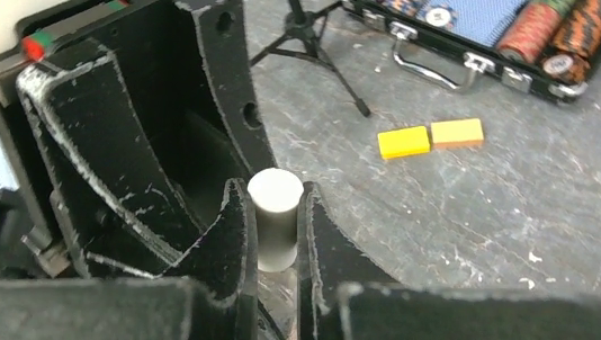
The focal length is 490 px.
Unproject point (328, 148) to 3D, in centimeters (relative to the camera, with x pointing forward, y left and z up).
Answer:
(55.1, -3.1, 2.5)

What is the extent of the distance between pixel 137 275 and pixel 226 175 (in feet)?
0.144

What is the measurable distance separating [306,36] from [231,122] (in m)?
0.412

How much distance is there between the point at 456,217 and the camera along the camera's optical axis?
0.483 metres

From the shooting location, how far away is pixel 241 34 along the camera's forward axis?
15.1cm

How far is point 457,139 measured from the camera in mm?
507

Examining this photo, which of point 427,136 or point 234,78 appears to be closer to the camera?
point 234,78

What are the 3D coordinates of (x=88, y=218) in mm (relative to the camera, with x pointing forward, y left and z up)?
(151, 66, -15)

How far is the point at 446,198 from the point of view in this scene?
0.495 m

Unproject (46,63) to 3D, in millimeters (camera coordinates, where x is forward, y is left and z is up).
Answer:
(111, 60, 25)

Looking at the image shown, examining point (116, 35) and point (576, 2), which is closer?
point (116, 35)

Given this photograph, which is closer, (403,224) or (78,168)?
(78,168)

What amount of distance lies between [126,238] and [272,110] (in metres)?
0.439

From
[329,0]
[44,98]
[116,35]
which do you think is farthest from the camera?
[329,0]

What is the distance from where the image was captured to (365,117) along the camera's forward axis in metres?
0.557

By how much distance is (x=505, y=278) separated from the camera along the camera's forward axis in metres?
0.450

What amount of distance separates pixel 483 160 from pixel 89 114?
1.488ft

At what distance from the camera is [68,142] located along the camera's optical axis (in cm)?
11.7

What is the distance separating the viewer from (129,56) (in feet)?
0.450

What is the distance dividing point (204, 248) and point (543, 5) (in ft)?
1.788

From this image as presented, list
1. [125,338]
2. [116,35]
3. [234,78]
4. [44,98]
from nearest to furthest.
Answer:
1. [125,338]
2. [44,98]
3. [116,35]
4. [234,78]

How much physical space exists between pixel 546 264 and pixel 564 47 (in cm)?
22.0

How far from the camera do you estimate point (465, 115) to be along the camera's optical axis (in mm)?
530
